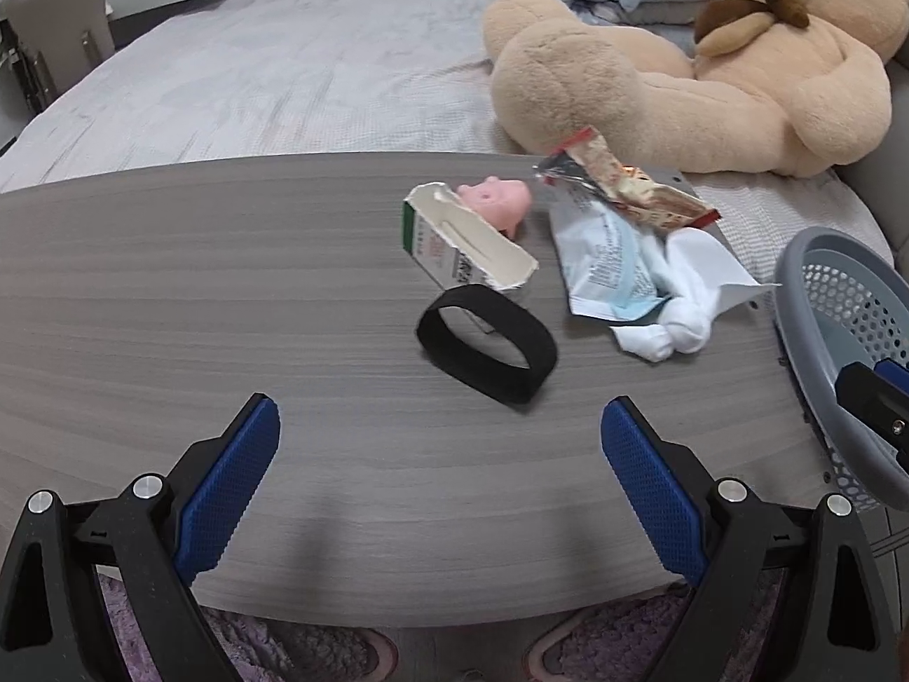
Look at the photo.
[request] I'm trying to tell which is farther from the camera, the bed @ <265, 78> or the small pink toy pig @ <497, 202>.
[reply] The bed.
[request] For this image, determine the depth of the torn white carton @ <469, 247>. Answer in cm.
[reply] 20.9 cm.
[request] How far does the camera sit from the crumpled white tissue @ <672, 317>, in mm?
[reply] 203 mm.
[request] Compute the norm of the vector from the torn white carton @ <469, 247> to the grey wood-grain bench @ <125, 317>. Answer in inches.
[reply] 8.1 in.
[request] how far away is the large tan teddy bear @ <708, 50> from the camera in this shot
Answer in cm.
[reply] 61.9 cm.
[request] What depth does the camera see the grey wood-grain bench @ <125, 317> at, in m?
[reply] 0.206 m.
